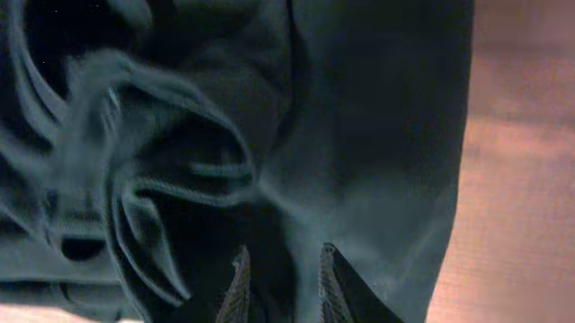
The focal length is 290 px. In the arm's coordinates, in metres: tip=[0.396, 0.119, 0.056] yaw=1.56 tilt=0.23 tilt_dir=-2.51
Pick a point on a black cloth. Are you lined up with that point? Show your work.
Black cloth: at (288, 142)
Going straight down, the gripper lands at: (299, 205)
Error right in the picture ≈ -0.005 m
Error up in the picture ≈ 0.031 m
Picture right, in the arm's axes = (cos(yaw), sin(yaw)) = (cos(1.56), sin(1.56)) = (0.011, 1.000)
Picture up, in the arm's axes = (-sin(yaw), cos(yaw)) = (-1.000, 0.011)
Move = error right × picture right + error up × picture up = -0.005 × (0.011, 1.000) + 0.031 × (-1.000, 0.011) = (-0.031, -0.005) m
New position = tip + move = (0.396, 0.119) + (-0.031, -0.005) = (0.365, 0.114) m
Distance to move = √((-0.031)² + (-0.005)²) = 0.031 m
Lined up (within 0.02 m)? 0.031 ≥ 0.02, so no
